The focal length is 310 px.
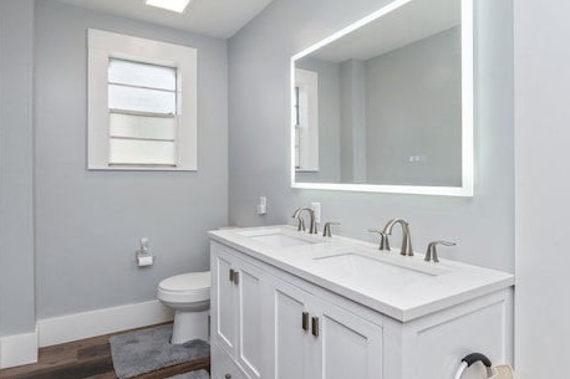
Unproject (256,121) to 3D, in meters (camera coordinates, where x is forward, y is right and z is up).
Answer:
(2.54, -0.25, 0.57)

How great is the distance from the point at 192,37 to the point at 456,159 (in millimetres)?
2412

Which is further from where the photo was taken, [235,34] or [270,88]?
[235,34]

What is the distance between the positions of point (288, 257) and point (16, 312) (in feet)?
6.51

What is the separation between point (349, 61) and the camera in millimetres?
1790

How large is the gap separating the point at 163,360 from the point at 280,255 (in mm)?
1366

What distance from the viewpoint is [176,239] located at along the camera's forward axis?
273cm

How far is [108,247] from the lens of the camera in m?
2.41

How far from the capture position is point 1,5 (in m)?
1.78

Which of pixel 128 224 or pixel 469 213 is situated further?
pixel 128 224

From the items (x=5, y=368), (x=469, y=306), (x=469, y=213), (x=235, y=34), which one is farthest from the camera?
(x=235, y=34)

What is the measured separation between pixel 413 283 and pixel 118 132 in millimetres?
2418

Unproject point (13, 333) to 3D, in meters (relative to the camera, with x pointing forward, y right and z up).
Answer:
(1.92, -1.82, -0.96)

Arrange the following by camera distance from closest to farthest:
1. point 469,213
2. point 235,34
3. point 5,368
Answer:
1. point 469,213
2. point 5,368
3. point 235,34

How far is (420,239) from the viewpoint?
4.85 feet

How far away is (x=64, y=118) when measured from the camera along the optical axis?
7.14 feet

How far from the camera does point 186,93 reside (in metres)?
2.70

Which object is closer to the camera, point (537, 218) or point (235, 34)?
point (537, 218)

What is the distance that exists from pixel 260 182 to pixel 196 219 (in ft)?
2.55

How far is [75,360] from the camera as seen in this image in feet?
6.63

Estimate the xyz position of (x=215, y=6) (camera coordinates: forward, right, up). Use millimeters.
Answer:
(2335, -551, 1434)

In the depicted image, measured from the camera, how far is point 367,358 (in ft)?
3.17

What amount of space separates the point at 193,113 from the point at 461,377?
8.24ft
